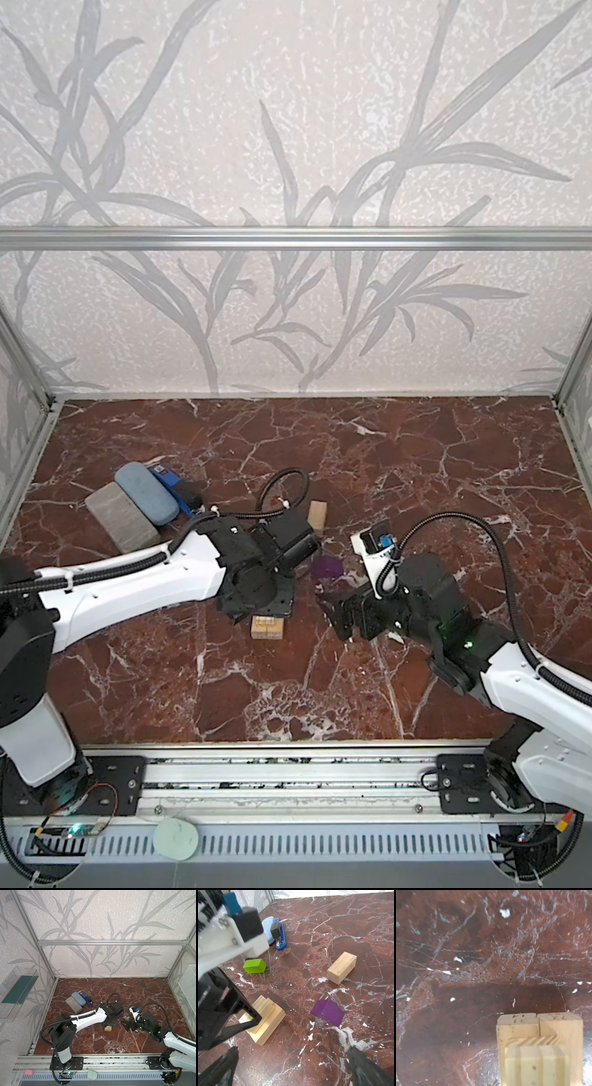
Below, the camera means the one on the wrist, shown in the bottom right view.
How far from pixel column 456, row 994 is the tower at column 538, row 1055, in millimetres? around 82 millimetres
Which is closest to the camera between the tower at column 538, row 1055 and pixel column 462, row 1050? the tower at column 538, row 1055
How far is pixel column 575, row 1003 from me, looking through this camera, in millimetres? around 137 millimetres
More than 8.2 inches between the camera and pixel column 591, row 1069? no
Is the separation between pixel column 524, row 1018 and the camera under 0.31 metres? yes
